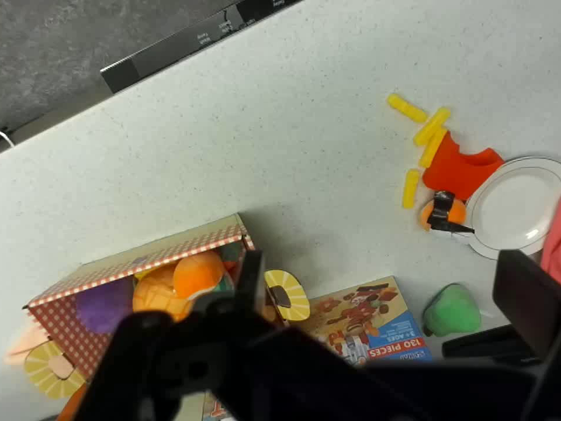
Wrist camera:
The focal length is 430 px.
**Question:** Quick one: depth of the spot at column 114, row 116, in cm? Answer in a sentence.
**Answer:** The camera is separated from the spot at column 114, row 116 by 49.0cm.

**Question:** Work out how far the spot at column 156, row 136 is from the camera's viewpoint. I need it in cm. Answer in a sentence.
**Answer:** The depth at the spot at column 156, row 136 is 50.2cm.

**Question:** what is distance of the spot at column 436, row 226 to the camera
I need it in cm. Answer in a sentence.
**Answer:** From the viewpoint of this photo, the spot at column 436, row 226 is 55.3cm away.

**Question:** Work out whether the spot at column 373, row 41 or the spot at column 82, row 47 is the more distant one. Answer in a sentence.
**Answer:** Comparing how far the spot at column 373, row 41 and the spot at column 82, row 47 are from the camera, the farther is the spot at column 82, row 47.

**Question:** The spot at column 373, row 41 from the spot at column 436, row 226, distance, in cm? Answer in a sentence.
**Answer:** Between the spot at column 373, row 41 and the spot at column 436, row 226, the distance is 24.6cm.

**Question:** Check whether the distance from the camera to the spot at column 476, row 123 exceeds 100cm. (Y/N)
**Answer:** N

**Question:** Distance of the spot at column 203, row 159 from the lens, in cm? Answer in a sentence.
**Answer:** Looking through the camera, the spot at column 203, row 159 is about 51.8cm away.

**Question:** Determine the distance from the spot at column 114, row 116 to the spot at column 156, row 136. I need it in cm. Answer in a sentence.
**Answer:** The spot at column 114, row 116 and the spot at column 156, row 136 sit about 4.9cm from each other.

